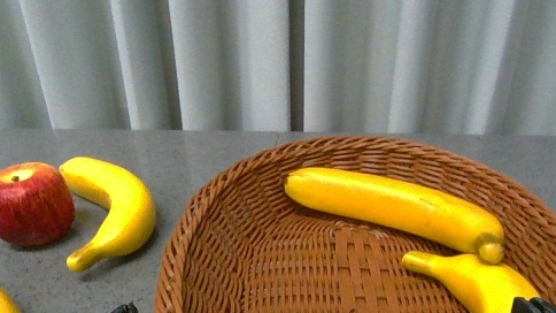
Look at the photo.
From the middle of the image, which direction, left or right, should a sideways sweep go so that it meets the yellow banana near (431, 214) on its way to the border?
right

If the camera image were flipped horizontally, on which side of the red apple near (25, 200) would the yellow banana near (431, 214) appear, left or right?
left

